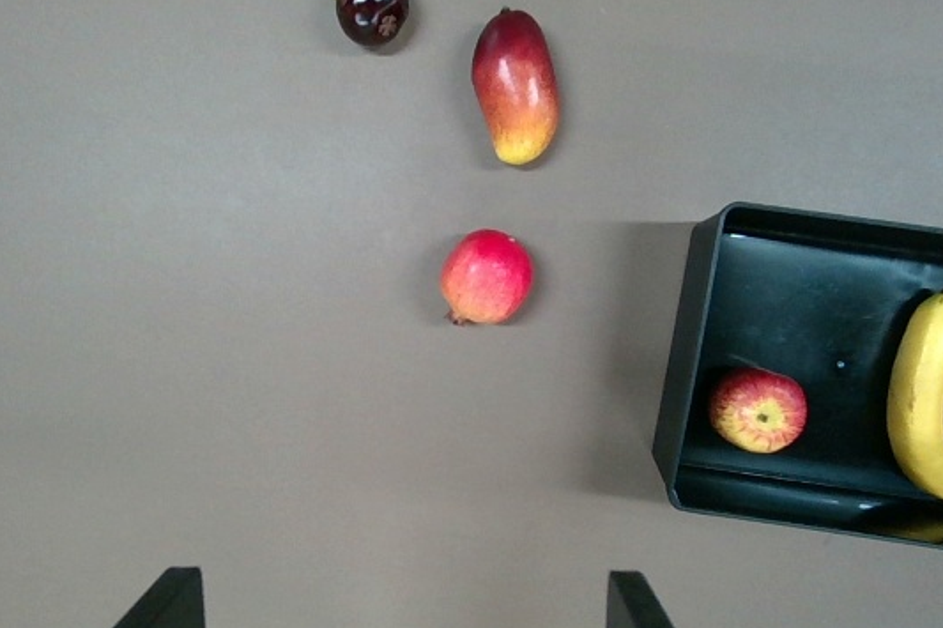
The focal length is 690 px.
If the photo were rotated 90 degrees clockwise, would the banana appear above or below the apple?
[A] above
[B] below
[B] below
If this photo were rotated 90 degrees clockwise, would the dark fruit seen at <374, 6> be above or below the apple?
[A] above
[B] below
[A] above
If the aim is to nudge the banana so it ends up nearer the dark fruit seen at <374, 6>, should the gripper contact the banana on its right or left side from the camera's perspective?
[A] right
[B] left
[A] right
